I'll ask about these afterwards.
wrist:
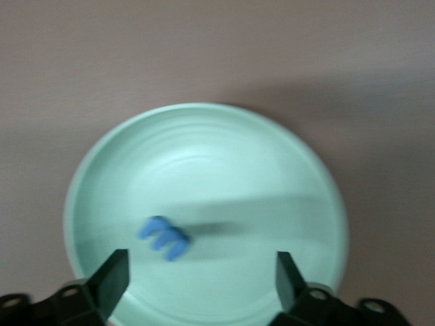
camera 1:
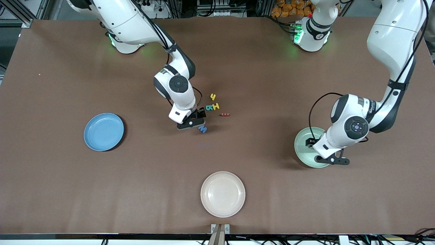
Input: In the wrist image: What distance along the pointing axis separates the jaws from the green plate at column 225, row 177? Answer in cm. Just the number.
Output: 4
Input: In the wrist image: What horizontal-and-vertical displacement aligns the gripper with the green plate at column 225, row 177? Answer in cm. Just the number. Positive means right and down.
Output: (1, -5)
